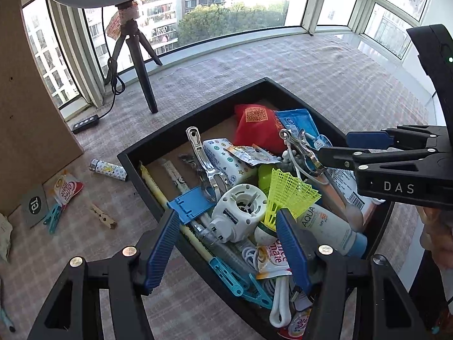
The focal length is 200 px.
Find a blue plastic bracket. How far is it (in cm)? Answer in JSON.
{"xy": [188, 204], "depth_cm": 24.1}
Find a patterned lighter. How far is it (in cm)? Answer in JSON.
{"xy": [108, 169], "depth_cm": 27.3}
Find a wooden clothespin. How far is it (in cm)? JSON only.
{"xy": [104, 217], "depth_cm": 23.2}
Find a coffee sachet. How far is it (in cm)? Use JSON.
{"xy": [65, 190], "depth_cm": 25.0}
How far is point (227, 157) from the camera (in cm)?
25.5
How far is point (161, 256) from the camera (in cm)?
8.1
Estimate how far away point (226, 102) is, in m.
0.33
